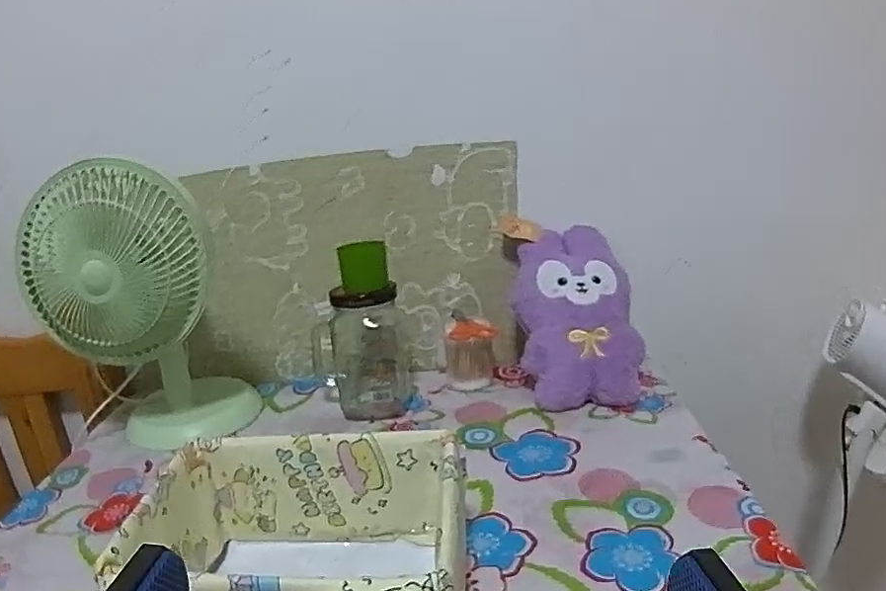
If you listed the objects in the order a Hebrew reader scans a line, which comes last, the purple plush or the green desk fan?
the green desk fan
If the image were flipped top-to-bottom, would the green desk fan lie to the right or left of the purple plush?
left
